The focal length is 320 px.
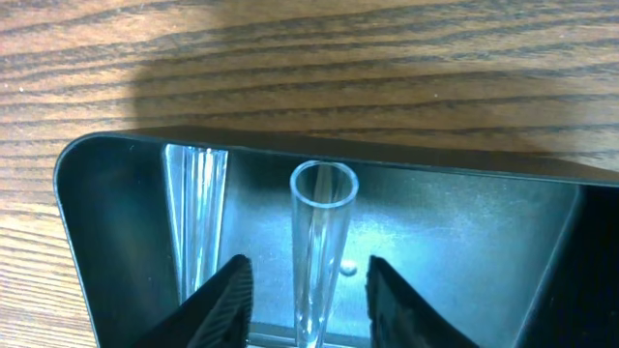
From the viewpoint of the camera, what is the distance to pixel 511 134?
0.378ft

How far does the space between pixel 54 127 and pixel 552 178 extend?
18.6 centimetres

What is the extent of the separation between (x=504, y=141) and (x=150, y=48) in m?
0.139

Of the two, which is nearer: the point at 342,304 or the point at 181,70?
the point at 181,70

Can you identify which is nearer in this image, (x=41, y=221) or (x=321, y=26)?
(x=321, y=26)

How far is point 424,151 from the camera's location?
0.110 meters

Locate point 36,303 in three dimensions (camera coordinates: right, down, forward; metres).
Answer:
(-0.159, 0.073, 0.182)

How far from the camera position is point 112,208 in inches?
4.48

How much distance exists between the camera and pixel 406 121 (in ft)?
0.388

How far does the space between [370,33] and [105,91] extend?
110 millimetres

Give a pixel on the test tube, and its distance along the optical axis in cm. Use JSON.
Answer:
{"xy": [324, 217], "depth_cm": 13.2}

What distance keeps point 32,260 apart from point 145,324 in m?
0.088

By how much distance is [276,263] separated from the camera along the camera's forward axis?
148 mm

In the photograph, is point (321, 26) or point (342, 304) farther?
point (342, 304)

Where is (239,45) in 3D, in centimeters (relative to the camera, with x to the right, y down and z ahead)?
(-2.6, -4.9, 11.7)

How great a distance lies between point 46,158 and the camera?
0.146m

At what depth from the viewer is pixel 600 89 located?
108mm

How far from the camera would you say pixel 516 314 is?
139mm

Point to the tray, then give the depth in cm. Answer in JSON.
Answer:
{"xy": [98, 222], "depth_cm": 10.9}
